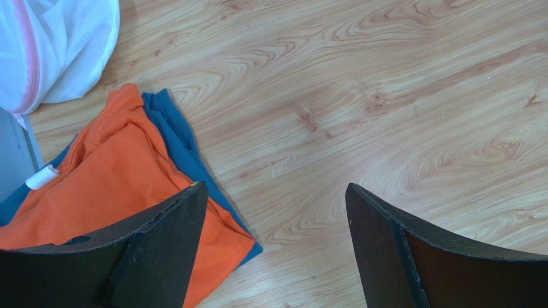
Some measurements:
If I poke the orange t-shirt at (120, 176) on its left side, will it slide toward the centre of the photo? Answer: yes
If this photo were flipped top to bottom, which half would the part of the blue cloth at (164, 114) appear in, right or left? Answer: left
